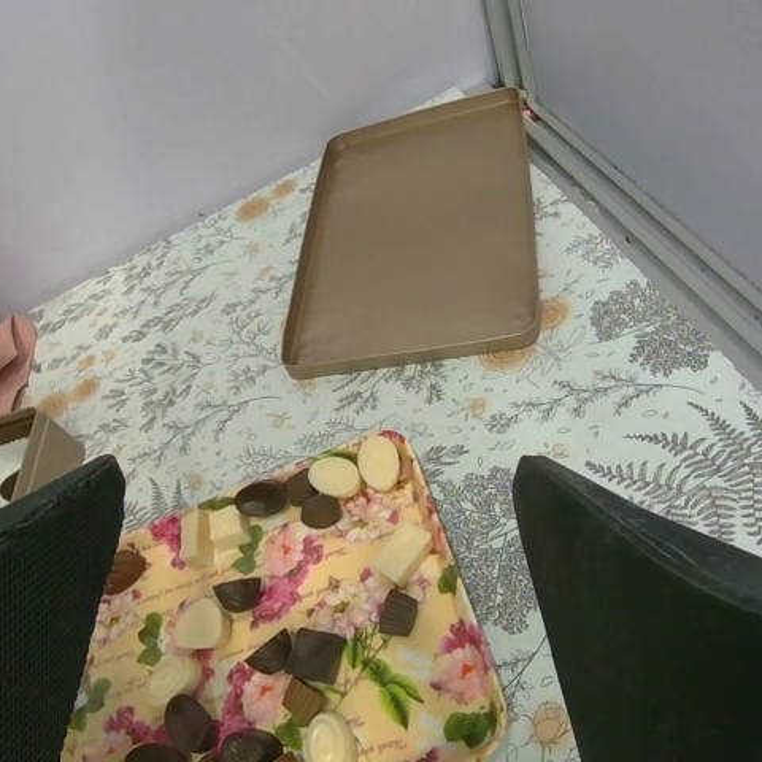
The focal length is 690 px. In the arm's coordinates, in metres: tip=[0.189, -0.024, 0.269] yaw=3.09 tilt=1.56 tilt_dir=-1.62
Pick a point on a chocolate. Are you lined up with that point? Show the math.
Chocolate: pixel (319, 646)
Going straight down, the gripper lands at: (517, 740)
Gap right in the picture ~ -0.100 m
Gap up in the picture ~ 0.053 m
Picture right, in the arm's axes = (cos(yaw), sin(yaw)) = (cos(3.09), sin(3.09)) = (-0.999, 0.052)
Picture up, in the arm's axes = (-sin(yaw), cos(yaw)) = (-0.052, -0.999)
Move = gap right * picture right + gap up * picture up = -0.100 * (-0.999, 0.052) + 0.053 * (-0.052, -0.999) = (0.097, -0.058) m
New position = tip + move = (0.189, -0.024) + (0.097, -0.058) = (0.286, -0.082) m
Distance to move = sqrt(0.097**2 + (-0.058)**2) = 0.113 m
Lined up (within 0.02 m)? 0.113 >= 0.02, so no
